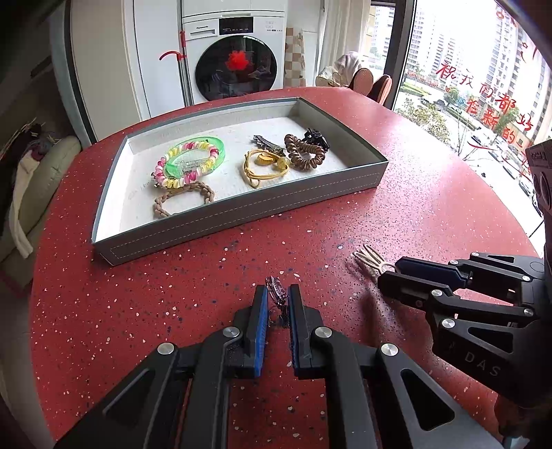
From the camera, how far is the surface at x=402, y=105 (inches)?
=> Depth: 143.1 inches.
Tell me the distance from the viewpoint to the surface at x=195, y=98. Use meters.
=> Maybe 1.000 meters.
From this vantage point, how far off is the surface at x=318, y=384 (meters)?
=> It's about 0.110 meters away.
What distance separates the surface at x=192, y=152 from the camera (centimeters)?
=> 21.5 centimeters, roughly.
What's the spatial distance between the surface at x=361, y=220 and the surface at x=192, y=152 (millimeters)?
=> Straight line: 196 millimeters.
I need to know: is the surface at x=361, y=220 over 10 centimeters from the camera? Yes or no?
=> Yes
